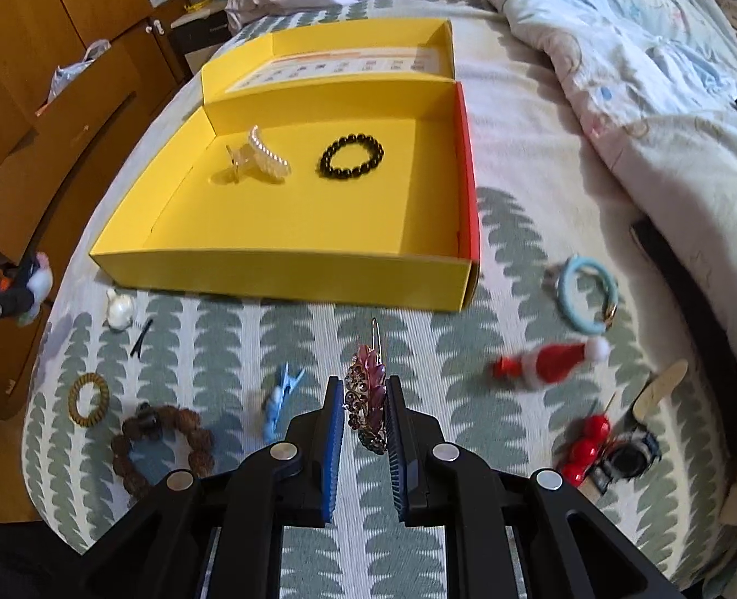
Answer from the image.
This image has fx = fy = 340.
Distance of the watch seen at (627, 455) from the lens? -> Approximately 152 millimeters
I want to know how far the spot at (254, 200) is from the camera. -> Approximately 308 millimeters
I'm trying to tell which is farther from the camera, the blue clip seen at (280, 395) or the Santa hat clip seen at (550, 362). -> The blue clip
please estimate depth for the spot at (164, 213) -> Approximately 330 millimeters
Which one's further back, the spot at (240, 557) or the spot at (115, 421)? -> The spot at (115, 421)
What's the camera's distance to the yellow box seen at (286, 278)? -> Approximately 224 millimeters
Camera-to-spot at (125, 550) range? -> Approximately 41 millimeters
From this vantage point, how far off is the spot at (287, 297)? -> Approximately 245 millimeters
